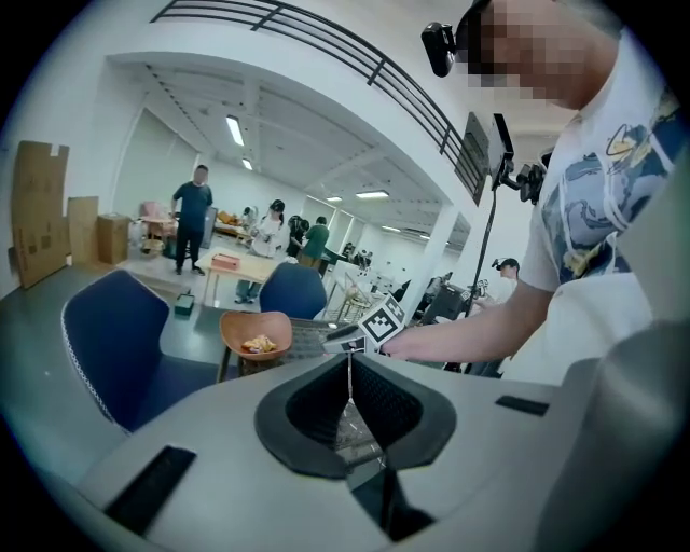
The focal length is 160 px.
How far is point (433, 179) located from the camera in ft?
6.85

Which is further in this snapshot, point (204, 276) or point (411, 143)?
point (204, 276)

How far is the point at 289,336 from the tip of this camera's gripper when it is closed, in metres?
0.51

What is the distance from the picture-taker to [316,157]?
10.622 feet

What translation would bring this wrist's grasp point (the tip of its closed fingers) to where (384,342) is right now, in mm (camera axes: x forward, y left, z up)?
(193, -66, -80)

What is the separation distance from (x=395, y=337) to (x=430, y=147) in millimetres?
2794

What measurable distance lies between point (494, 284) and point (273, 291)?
340.2 cm

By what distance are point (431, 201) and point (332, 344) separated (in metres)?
4.06

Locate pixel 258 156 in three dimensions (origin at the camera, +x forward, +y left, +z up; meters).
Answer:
(3.840, 2.608, 3.484)

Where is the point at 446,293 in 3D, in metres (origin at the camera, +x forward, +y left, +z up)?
(2.465, -1.674, -0.321)

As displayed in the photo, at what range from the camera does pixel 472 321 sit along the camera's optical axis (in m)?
0.28

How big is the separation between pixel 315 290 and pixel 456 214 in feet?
9.77

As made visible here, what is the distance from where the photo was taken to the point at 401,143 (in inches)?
66.14

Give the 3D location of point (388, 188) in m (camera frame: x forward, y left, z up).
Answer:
(3.633, -1.023, 2.114)

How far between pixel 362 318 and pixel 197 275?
10.639 feet

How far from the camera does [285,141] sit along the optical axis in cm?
279.2

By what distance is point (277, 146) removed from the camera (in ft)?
9.99

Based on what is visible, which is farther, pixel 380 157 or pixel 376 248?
pixel 376 248

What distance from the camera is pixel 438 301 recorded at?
256.0 centimetres

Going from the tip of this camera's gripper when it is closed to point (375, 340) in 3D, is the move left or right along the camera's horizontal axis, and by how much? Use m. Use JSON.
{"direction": "right", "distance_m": 0.050}

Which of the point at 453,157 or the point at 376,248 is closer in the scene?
the point at 453,157

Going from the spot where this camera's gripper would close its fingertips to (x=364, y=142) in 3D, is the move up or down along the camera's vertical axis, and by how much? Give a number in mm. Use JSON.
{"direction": "up", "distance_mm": 2153}

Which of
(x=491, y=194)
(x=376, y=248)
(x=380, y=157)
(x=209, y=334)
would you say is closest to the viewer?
(x=209, y=334)

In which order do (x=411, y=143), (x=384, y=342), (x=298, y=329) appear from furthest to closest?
(x=411, y=143)
(x=298, y=329)
(x=384, y=342)

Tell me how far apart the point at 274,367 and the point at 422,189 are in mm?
3769

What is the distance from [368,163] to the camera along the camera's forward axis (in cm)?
256.1

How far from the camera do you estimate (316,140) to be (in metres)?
2.44
